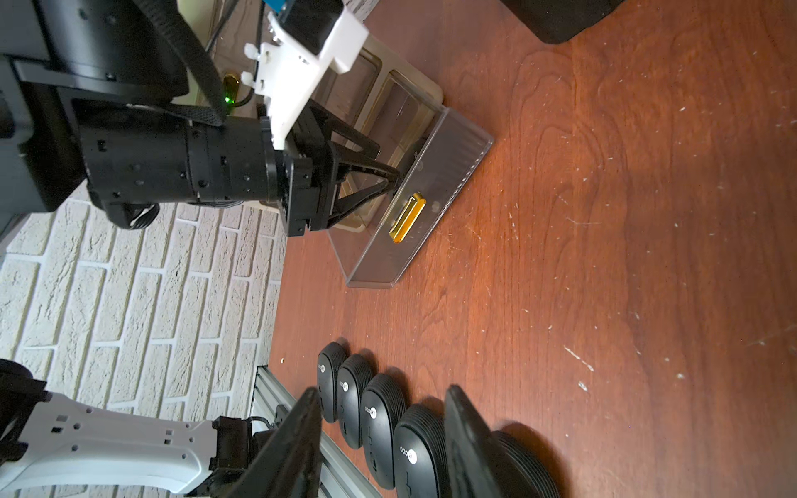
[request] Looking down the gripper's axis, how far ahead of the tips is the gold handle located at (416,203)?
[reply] Looks like 7.5in.
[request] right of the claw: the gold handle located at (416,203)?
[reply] yes
